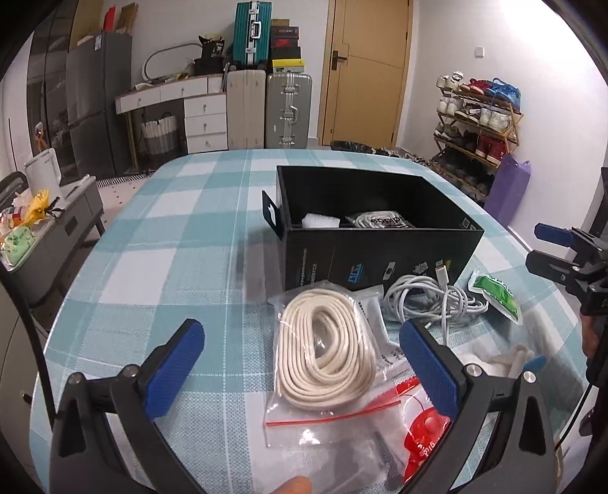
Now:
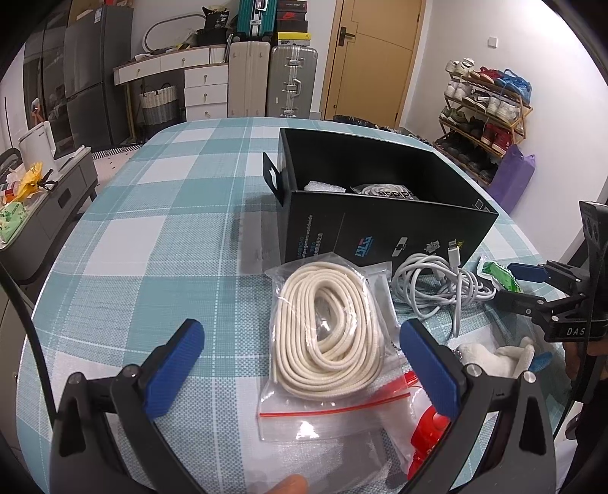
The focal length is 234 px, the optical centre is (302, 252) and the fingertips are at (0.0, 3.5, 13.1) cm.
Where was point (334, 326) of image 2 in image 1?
[329, 344]
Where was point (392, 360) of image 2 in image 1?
[383, 373]
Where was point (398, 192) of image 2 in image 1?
[390, 218]
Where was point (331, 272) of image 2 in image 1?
[326, 298]
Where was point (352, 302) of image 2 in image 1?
[345, 323]
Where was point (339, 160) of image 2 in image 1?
[333, 193]
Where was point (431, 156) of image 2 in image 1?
[420, 181]
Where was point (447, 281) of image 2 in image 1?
[439, 298]
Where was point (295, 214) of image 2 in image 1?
[291, 250]
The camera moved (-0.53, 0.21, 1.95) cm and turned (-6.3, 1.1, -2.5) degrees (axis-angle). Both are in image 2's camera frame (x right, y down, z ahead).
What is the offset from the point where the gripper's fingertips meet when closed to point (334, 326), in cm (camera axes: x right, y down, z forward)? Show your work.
Match in image 1: (329, 344)
Lens distortion: small
Corrected for the turn = (329, 344) rotated by (6.3, -1.1, 2.5) degrees = (320, 316)
Shift in x = 320 - 334 = -14 px
Pixels from centre = 320 - 302 = 18 px
Depth = (focal length * move right - pixels from centre * move ahead) / shift = (234 * (-0.53) - 18 * 1.95) / (-14) = (-124.02 - 35.1) / (-14) = -159.12 / (-14) = 11.4 cm
Right of the camera = (x - centre x) * depth / focal length = (334 - 302) * 11.4 / 234 = 1.6 cm
Down from the camera = (y - centre y) * depth / focal length = (326 - 252) * 11.4 / 234 = 3.6 cm
From the fingertips = (right, down, depth) - fingertips = (1.6, 3.6, 11.4) - (0.0, 3.5, 13.1) = (1.6, 0.1, -1.7) cm
Would closing now pinch that exact spot? yes
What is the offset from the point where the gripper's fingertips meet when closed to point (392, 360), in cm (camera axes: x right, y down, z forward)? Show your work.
Match in image 1: (383, 373)
Lens distortion: significant, but it mostly cancels in the depth
Corrected for the turn = (383, 373) rotated by (6.3, -1.1, 2.5) degrees = (370, 344)
Shift in x = 370 - 392 = -22 px
Pixels from centre = 370 - 302 = 68 px
Depth = (focal length * move right - pixels from centre * move ahead) / shift = (234 * (-0.53) - 68 * 1.95) / (-22) = (-124.02 - 132.6) / (-22) = -256.62 / (-22) = 11.7 cm
Right of the camera: about 5.1 cm
Down from the camera: about 6.2 cm
From the fingertips = (right, down, depth) - fingertips = (5.1, 6.2, 11.7) - (0.0, 3.5, 13.1) = (5.1, 2.7, -1.4) cm
Would closing now pinch that exact spot? no
